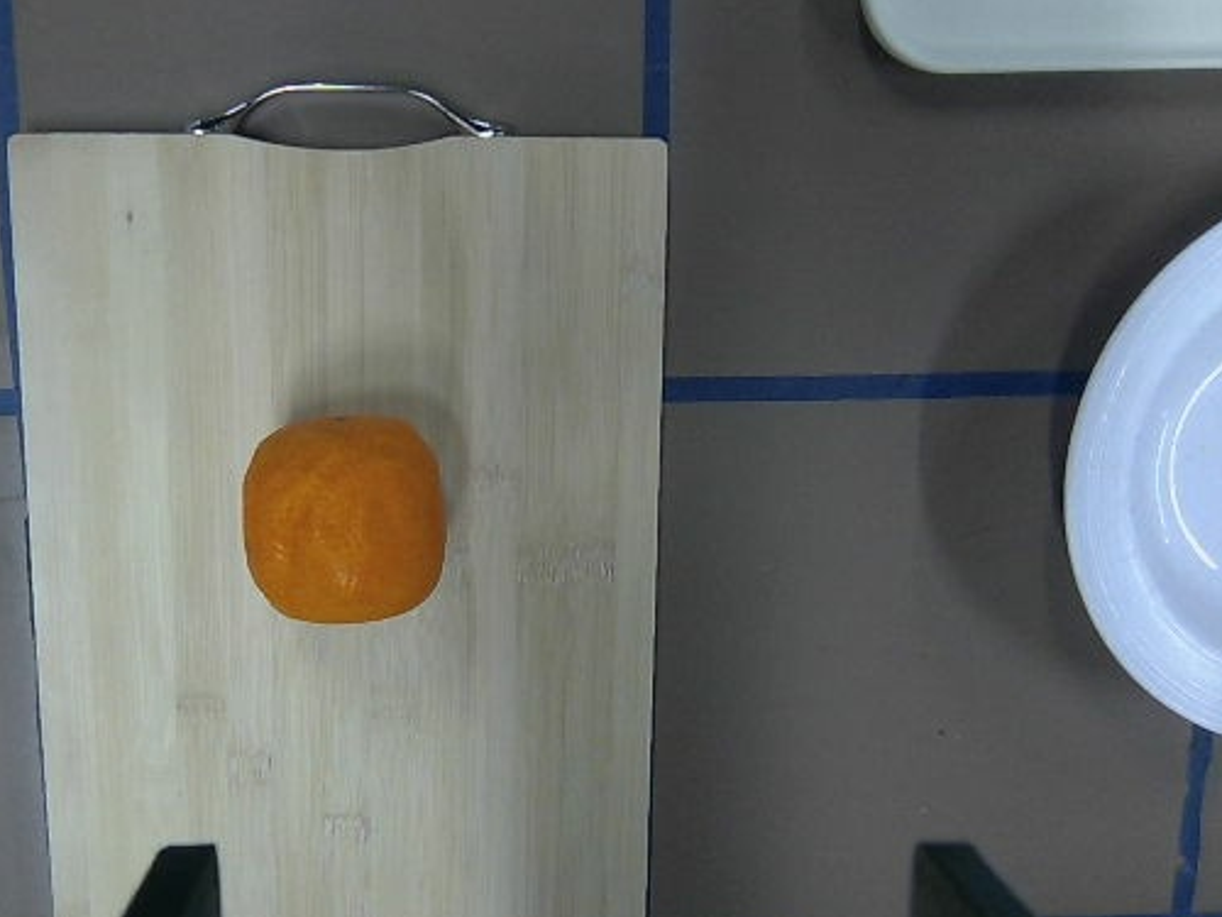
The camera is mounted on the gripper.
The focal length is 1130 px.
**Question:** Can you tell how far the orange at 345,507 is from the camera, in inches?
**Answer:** 14.4

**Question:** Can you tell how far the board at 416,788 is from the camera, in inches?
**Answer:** 18.0

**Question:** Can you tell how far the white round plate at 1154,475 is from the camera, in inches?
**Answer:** 17.4

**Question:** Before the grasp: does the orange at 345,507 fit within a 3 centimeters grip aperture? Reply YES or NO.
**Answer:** NO

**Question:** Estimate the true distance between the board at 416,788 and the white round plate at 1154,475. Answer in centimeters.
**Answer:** 31.5

